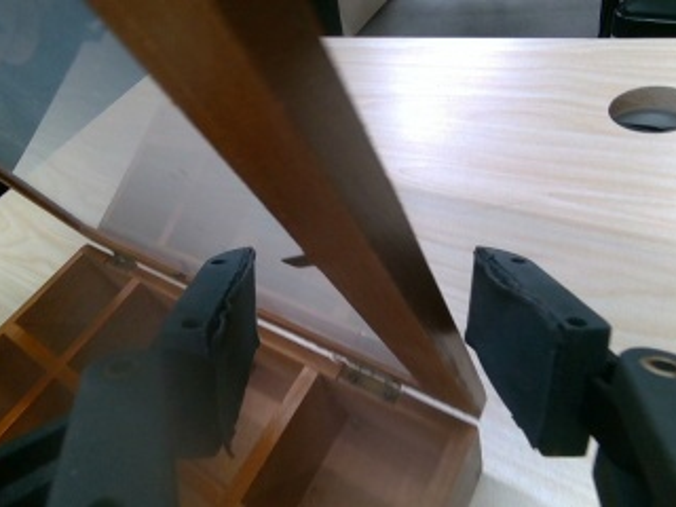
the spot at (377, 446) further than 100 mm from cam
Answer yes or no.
Yes.
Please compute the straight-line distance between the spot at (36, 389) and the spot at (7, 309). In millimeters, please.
Approximately 143 mm.
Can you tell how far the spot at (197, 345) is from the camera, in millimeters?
Its depth is about 70 mm.
